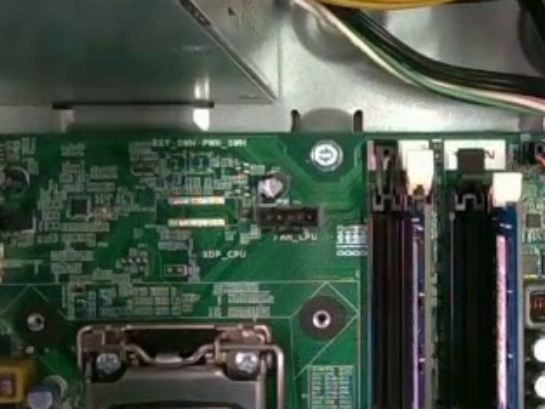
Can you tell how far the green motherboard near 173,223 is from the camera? Estimated at 189 millimetres.
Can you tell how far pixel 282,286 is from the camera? Estimated at 185 millimetres.
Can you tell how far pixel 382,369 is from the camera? Estimated at 177 millimetres.
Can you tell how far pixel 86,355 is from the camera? Estimated at 189 millimetres.
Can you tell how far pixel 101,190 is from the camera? Estimated at 191 millimetres.
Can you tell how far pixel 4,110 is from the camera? Estimated at 200 millimetres.
